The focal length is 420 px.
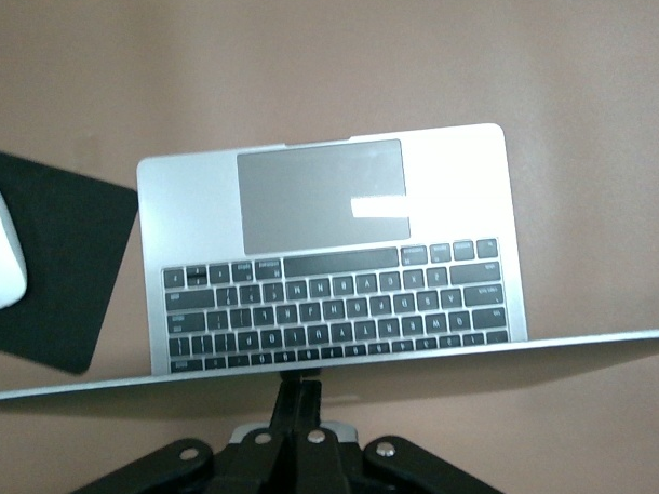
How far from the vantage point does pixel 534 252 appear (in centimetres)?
34.0

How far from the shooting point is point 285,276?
0.338 meters

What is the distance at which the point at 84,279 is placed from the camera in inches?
13.72

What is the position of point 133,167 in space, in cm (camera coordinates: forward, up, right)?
(35.4, 6.8, -16.7)

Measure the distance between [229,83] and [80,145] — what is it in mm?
139

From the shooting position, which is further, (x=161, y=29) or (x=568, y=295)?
(x=161, y=29)

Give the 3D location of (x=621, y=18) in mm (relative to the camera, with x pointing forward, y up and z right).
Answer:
(349, 191, 244)

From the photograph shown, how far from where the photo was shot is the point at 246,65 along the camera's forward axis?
1.169 ft

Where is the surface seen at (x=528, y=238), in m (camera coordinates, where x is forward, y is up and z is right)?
(0.341, 0.007, 0.163)

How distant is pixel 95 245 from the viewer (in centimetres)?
35.0

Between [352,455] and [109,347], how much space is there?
0.978 feet

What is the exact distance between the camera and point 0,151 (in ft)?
1.172

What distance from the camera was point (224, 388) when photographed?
0.339m

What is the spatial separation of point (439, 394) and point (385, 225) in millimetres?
142

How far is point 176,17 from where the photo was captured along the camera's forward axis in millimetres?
361

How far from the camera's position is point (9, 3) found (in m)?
0.366

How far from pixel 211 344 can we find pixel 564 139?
33.5 cm

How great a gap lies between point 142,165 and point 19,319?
0.166 metres

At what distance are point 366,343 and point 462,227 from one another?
0.396 feet
